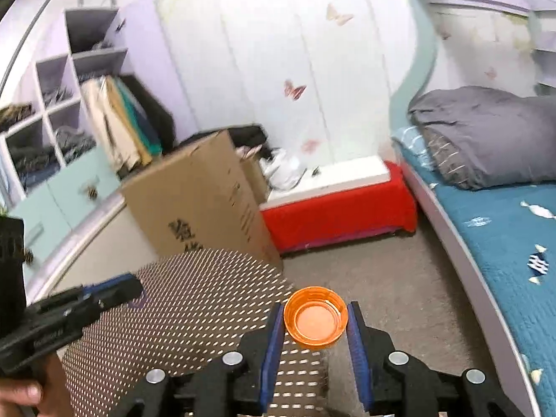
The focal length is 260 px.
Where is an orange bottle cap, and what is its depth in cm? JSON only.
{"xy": [315, 317], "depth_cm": 12.2}
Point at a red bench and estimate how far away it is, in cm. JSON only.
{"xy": [339, 213], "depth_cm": 131.8}
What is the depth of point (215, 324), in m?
0.309
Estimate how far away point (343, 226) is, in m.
1.362
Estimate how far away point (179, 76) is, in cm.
114.1
